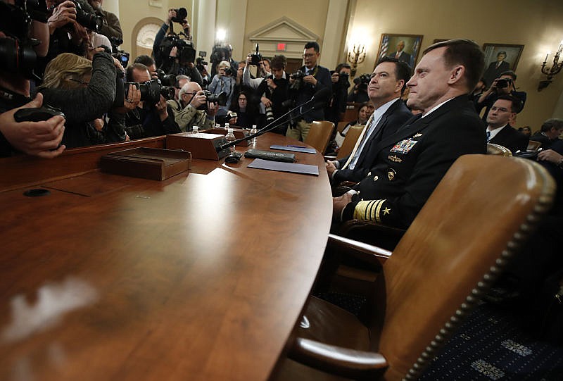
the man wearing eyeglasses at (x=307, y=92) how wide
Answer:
Roughly 0.42 m.
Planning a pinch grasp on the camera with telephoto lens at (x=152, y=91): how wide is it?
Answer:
It's about 0.13 m across.
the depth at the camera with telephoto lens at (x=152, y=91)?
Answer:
That's 1.63 m.
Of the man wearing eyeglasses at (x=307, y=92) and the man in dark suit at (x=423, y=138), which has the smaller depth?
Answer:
Looks like the man in dark suit.
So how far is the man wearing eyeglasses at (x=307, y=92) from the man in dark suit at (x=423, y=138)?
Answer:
Around 2.10 m.
